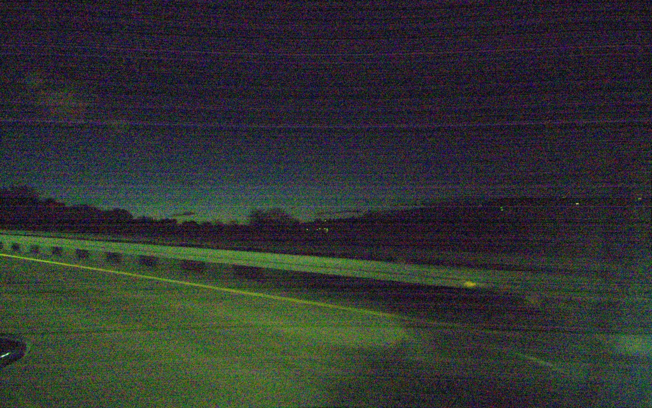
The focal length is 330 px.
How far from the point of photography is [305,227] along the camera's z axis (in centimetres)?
4905

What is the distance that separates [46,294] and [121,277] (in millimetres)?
1702

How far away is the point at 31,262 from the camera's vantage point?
1044 centimetres

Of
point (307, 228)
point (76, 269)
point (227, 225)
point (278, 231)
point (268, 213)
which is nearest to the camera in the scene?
point (76, 269)

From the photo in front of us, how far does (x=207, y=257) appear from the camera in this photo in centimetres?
805

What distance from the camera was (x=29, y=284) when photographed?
24.0ft

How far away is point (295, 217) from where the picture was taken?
4818 cm

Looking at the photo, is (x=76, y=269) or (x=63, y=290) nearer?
(x=63, y=290)

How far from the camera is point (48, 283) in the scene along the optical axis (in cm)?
732

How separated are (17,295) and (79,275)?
1941 millimetres

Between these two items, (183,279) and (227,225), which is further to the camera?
(227,225)

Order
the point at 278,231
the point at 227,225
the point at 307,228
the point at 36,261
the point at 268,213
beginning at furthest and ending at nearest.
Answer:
the point at 307,228
the point at 268,213
the point at 278,231
the point at 227,225
the point at 36,261

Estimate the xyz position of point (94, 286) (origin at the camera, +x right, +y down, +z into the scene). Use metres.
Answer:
(-4.79, 1.52, 6.89)

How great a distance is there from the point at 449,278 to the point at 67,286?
56522mm

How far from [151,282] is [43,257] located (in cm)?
714

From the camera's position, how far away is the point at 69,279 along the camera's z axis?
769cm

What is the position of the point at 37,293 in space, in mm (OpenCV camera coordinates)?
(-5489, 1527, 6343)

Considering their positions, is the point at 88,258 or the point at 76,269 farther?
the point at 88,258

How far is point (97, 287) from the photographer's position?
6829 millimetres

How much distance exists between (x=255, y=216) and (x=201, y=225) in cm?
1031

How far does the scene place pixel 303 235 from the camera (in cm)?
4802

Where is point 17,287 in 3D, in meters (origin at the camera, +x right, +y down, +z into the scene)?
(-6.33, 1.53, 6.83)

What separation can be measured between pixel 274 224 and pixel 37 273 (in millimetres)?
35873
